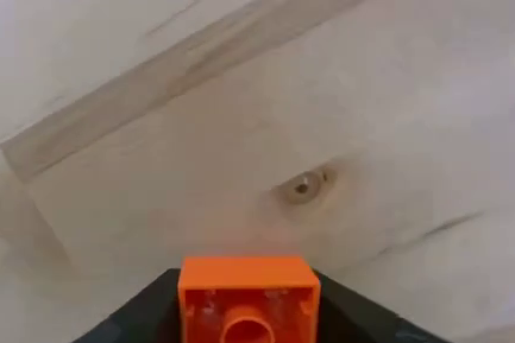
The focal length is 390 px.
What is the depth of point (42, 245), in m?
0.106
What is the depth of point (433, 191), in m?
0.101
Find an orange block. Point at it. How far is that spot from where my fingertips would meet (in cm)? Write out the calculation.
Where the fingertips would meet: pixel (243, 284), depth ≈ 11.0 cm
Orange block: pixel (247, 296), depth ≈ 8.9 cm
Ahead = object depth − fingertip depth = 8.9 − 11.0 = -2.1 cm
Right of the fingertips ≈ -0.1 cm
Down from the fingertips ≈ -0.1 cm
Total distance = √(ahead² + right² + down²) = √((-2.1)² + (-0.1)² + (-0.1)²) = 2.1 cm
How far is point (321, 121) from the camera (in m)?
0.097
